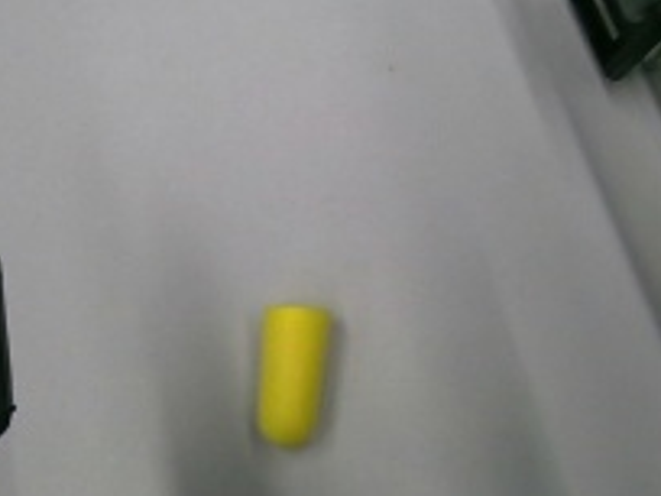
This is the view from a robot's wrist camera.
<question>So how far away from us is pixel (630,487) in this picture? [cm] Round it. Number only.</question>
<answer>13</answer>
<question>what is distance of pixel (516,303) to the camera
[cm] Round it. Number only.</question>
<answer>14</answer>
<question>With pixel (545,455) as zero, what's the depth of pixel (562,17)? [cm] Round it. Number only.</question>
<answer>2</answer>
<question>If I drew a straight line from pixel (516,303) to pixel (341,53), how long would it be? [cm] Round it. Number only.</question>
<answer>6</answer>
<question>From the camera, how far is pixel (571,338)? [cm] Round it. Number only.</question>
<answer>14</answer>
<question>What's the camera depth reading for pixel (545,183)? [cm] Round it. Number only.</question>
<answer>14</answer>
